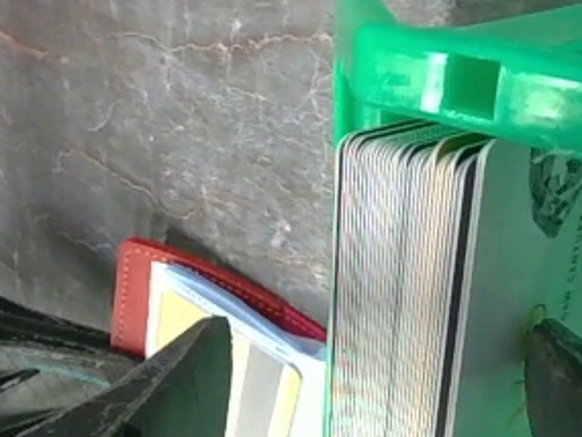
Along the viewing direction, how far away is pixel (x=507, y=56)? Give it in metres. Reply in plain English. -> Pixel (x=507, y=56) lies at roughly 0.098 metres from the camera.
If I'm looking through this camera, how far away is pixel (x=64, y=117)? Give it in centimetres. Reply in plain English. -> From where the picture was taken, pixel (x=64, y=117) is about 28.8 centimetres away.
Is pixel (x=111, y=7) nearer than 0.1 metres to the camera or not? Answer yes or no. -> no
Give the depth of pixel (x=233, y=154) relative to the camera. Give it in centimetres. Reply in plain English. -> Along the camera's viewing axis, pixel (x=233, y=154) is 23.8 centimetres out.
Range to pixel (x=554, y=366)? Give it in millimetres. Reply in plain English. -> In camera coordinates, pixel (x=554, y=366) has a depth of 119 millimetres.
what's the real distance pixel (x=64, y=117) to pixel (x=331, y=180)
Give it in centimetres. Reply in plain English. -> The vector from pixel (x=64, y=117) to pixel (x=331, y=180) has a length of 11.7 centimetres.
